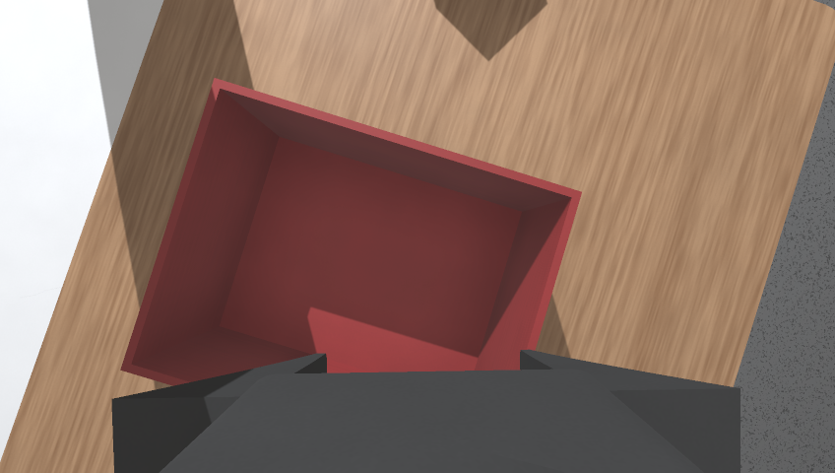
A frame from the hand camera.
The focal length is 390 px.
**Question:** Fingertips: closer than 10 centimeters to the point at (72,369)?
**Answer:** No.

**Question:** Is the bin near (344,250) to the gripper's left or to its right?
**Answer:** Left.

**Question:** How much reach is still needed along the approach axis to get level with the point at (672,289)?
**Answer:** Approx. 8.6 centimeters.

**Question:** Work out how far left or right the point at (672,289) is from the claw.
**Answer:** Right 15.2 centimeters.

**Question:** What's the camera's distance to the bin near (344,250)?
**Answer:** Approx. 23.0 centimeters.

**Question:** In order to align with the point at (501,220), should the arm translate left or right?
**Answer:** Right.

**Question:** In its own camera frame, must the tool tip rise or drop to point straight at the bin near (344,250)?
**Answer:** Up.

